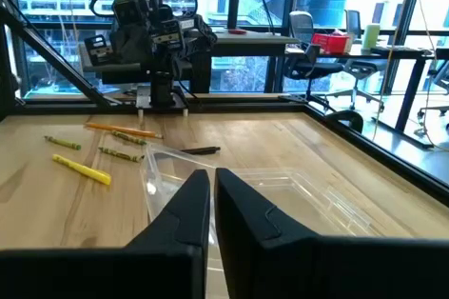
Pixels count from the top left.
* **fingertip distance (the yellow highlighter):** 376 mm.
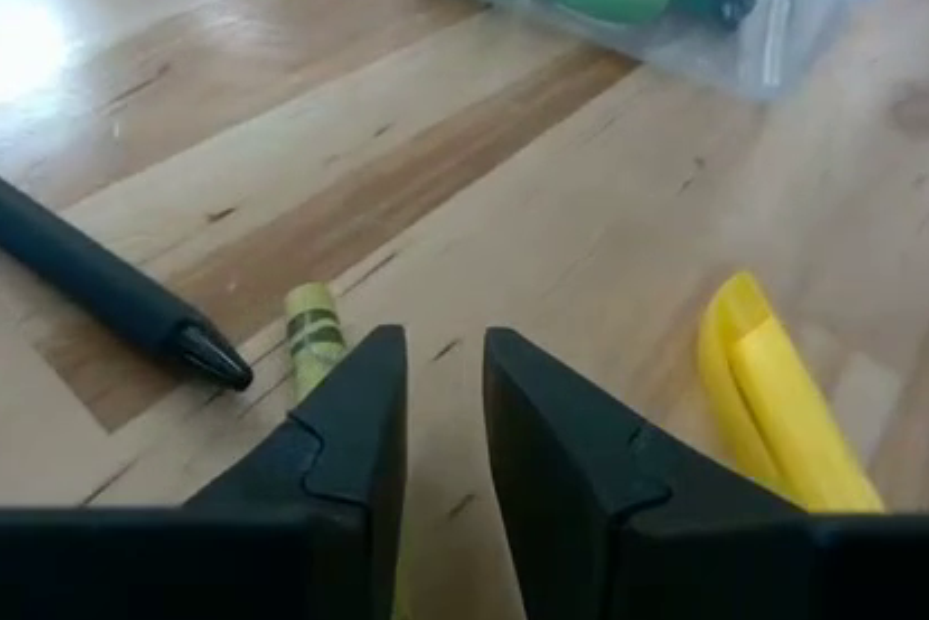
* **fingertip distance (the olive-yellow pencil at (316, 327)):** 23 mm.
